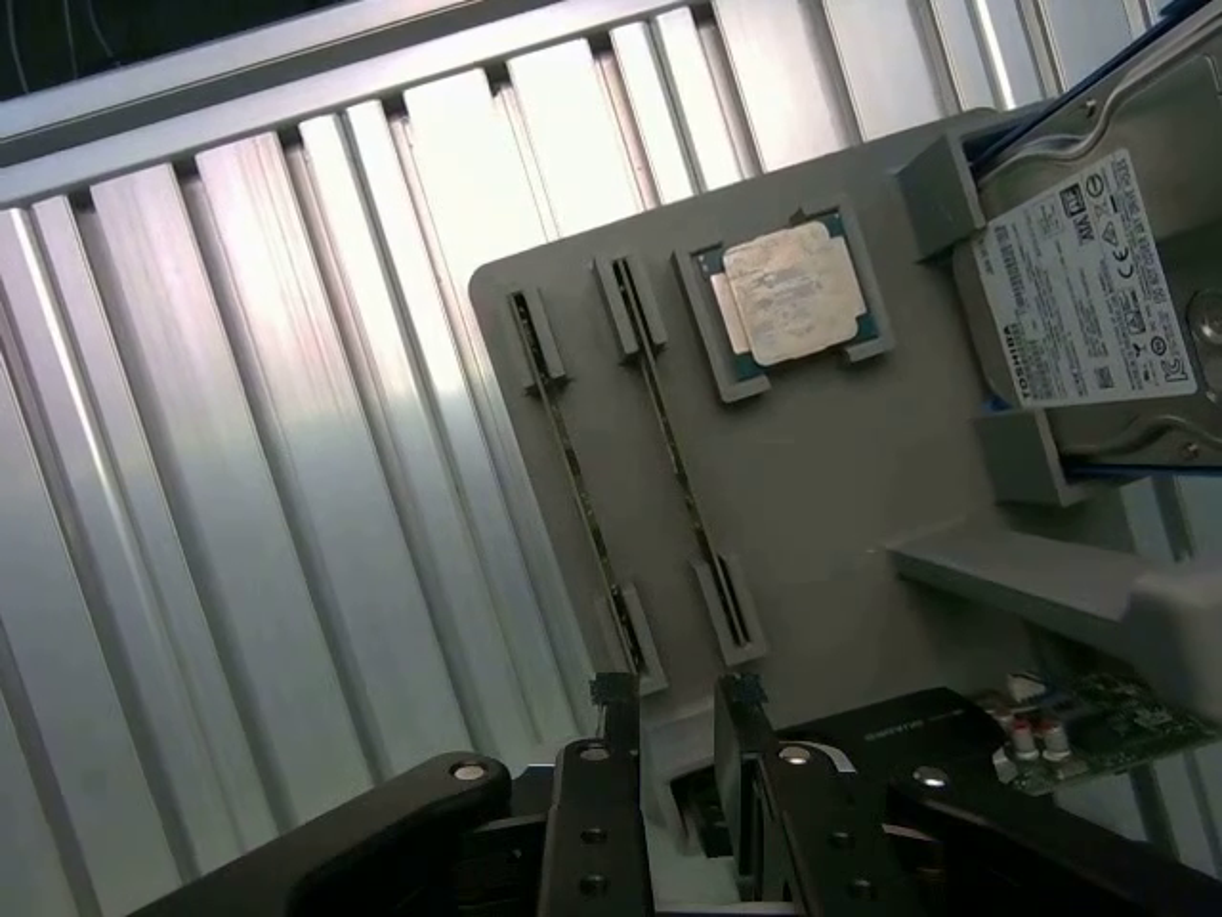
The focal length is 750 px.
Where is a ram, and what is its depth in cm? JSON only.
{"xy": [678, 449], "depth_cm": 26.0}
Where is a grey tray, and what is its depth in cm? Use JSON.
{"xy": [821, 480], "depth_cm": 27.3}
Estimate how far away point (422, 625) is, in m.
0.279
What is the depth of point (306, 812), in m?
0.279
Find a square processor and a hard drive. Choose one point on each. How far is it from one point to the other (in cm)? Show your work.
Square processor: pixel (787, 291), depth ~ 25.9 cm
Hard drive: pixel (1089, 287), depth ~ 20.3 cm
Gap in the image plane ~ 7.0 cm
Depth gap = 25.9 - 20.3 = 5.6 cm
Distance = sqrt(gap in the image plane**2 + depth gap**2) = sqrt(7.0**2 + 5.6**2) = 9.0 cm
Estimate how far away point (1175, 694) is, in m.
0.147
